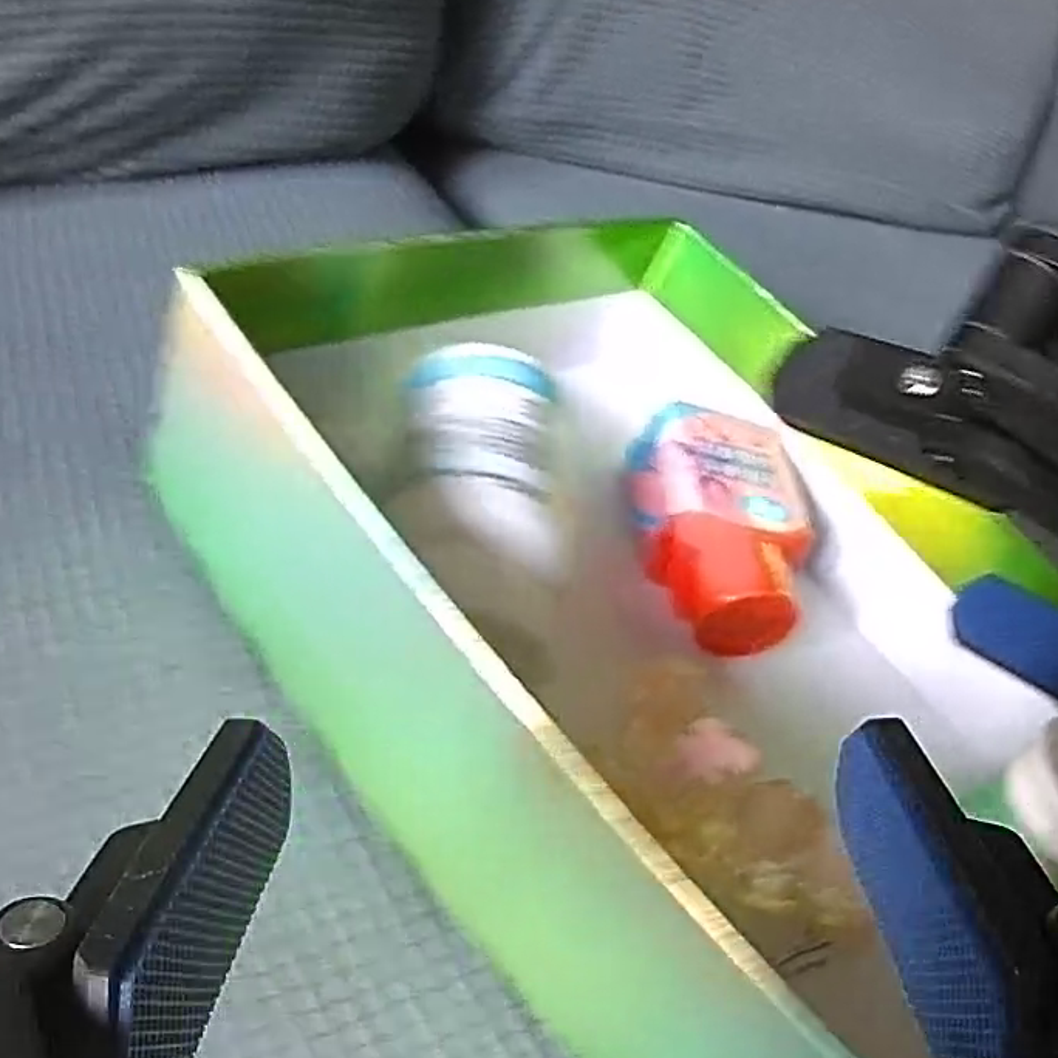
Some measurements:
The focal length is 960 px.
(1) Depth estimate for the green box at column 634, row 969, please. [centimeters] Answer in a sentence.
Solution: The green box at column 634, row 969 is at a depth of 15.7 cm.
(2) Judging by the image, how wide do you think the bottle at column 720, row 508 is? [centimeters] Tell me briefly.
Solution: The bottle at column 720, row 508 is roughly 5.7 cm across.
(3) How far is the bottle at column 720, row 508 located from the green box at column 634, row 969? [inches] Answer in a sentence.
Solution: Measured in 3D, the distance from the bottle at column 720, row 508 to the green box at column 634, row 969 is 6.2 in.
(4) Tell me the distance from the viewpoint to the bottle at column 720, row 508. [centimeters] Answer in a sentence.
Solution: In this image, the depth of the bottle at column 720, row 508 is roughly 28.8 cm.
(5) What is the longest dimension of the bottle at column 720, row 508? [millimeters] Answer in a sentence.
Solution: Measured along its longest side, the bottle at column 720, row 508 is about 83 mm.
